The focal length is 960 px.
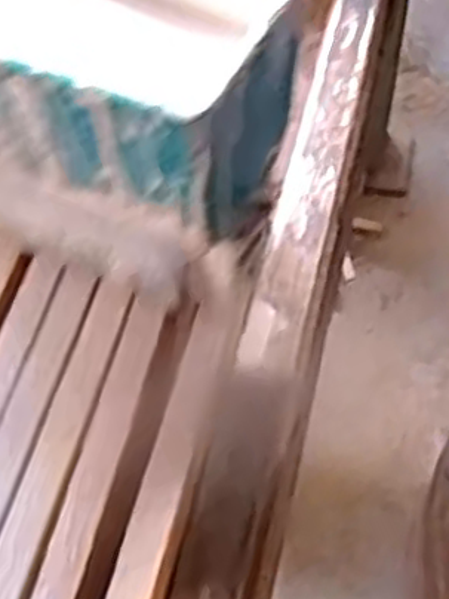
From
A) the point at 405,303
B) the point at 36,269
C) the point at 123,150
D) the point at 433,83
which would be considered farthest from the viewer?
the point at 433,83

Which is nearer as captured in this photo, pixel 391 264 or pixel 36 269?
pixel 36 269

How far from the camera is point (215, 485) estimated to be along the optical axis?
44.7cm

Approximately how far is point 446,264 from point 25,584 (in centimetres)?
126.2

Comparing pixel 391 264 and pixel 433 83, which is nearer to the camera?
pixel 391 264

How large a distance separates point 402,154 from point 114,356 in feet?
4.380

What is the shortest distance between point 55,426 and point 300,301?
0.152 m

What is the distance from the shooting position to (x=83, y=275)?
45.0cm

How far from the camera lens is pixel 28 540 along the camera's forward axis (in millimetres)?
391

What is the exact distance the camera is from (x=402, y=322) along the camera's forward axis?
1500 mm

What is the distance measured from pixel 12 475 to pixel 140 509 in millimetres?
57

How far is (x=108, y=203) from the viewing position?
1.180 feet

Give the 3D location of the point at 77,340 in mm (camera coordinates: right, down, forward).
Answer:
(-67, 18, 438)

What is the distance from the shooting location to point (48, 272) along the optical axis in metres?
0.453

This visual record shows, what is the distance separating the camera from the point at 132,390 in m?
0.419

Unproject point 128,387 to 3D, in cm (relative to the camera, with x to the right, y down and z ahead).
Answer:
(-4.2, 3.8, 42.1)

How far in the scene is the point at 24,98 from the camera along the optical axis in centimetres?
32.6

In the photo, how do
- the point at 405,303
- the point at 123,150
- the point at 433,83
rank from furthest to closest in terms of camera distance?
the point at 433,83 → the point at 405,303 → the point at 123,150

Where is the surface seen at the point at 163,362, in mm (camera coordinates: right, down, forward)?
(-27, 28, 423)

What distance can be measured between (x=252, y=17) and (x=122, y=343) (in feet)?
0.508

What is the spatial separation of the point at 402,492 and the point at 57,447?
3.296 ft

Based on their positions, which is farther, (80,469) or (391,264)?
(391,264)

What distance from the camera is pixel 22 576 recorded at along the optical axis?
383 mm
